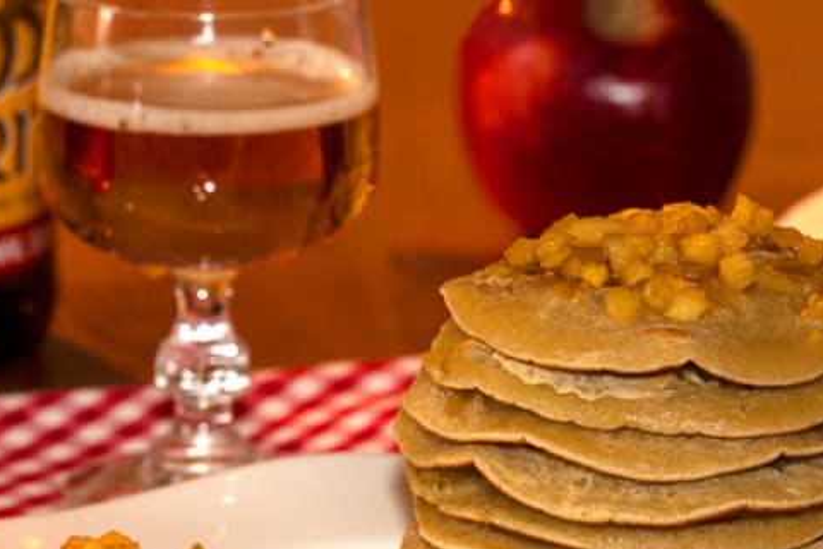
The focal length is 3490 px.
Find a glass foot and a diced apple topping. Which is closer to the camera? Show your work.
Glass foot: at (160, 465), depth: about 79.6 cm
Diced apple topping: at (676, 258), depth: about 63.2 cm
Comparison: 63.2 < 79.6
Closer: diced apple topping
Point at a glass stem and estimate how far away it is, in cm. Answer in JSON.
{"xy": [203, 373], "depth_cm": 79.4}
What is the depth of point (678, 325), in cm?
61.1
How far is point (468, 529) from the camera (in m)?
0.624
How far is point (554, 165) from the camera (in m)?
0.899
